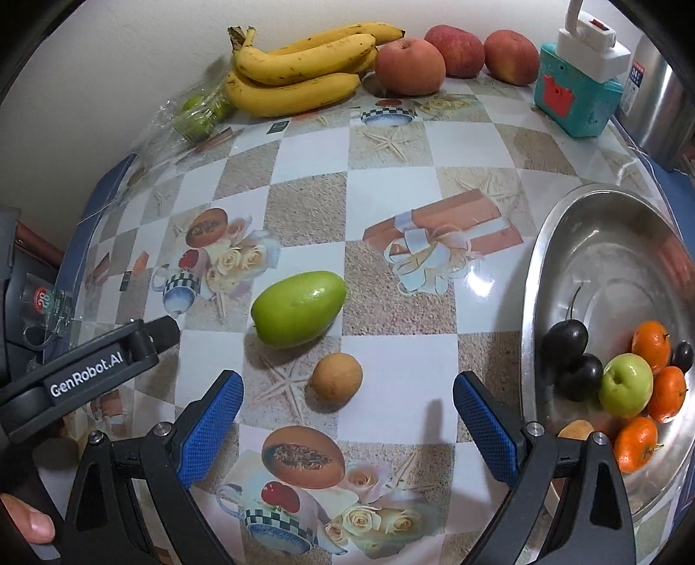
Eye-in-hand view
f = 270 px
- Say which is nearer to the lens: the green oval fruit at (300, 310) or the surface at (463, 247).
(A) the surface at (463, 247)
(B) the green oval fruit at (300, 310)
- (B)
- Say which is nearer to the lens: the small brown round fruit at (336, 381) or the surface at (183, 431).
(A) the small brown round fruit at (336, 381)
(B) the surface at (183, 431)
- (B)
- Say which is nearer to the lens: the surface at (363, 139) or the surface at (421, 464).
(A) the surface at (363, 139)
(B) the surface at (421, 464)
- (B)
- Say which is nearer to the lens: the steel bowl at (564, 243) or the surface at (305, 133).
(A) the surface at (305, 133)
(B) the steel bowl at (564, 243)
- (B)
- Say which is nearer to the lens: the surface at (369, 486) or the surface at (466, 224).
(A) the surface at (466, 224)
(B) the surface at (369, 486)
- (B)
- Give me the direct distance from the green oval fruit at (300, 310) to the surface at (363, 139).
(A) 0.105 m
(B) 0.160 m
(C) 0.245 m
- (B)
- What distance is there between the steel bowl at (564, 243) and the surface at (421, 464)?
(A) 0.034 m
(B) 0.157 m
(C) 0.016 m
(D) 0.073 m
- (B)
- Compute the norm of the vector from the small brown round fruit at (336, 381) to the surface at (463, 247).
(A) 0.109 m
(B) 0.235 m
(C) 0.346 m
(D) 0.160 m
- (A)
